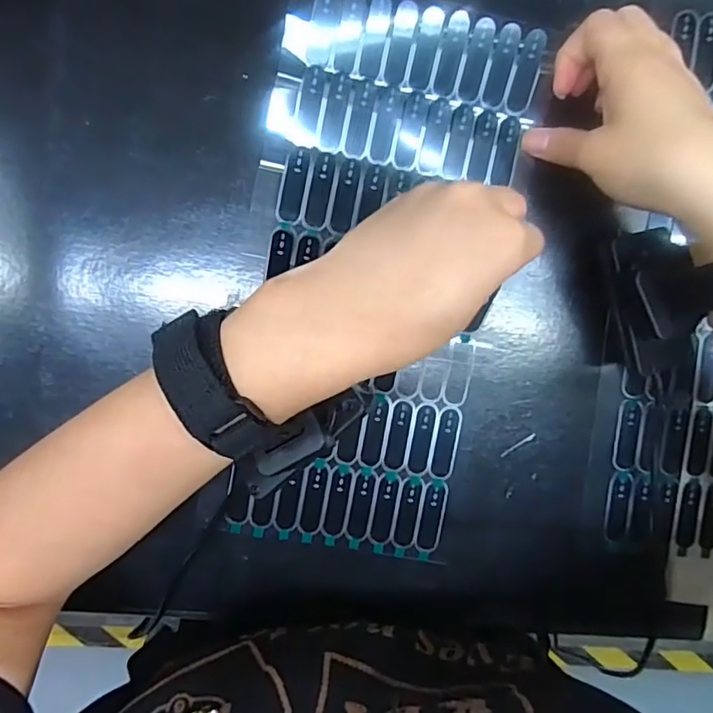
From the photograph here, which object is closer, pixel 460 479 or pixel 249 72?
pixel 249 72

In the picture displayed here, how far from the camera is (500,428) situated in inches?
12.09

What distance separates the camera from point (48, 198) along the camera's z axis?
27.2 centimetres

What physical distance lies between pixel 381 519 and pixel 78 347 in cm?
18.6

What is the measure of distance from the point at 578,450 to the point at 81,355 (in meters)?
0.275

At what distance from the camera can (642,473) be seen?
12.32 inches

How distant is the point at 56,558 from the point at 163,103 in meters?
0.216

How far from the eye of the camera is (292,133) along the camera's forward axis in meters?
0.271

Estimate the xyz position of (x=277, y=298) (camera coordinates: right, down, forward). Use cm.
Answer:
(-2.9, -2.1, 19.7)

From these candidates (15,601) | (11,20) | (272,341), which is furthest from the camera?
(11,20)

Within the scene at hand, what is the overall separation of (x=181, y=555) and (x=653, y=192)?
0.939 feet

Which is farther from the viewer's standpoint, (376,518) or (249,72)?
(376,518)

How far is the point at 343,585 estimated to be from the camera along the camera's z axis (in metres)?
0.306

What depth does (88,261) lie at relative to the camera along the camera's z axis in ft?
0.910

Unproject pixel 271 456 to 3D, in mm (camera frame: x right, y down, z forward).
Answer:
(-37, 43, 237)

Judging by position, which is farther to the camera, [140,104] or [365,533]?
[365,533]

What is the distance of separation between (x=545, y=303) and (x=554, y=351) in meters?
0.027

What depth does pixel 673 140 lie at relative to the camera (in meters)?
0.219

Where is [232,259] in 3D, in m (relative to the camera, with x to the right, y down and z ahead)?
(-0.065, -0.051, 0.283)

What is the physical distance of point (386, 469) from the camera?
303 millimetres

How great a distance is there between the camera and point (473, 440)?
305 millimetres

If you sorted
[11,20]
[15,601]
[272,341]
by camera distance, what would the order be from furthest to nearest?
[11,20] → [15,601] → [272,341]

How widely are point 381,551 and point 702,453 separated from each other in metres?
0.188
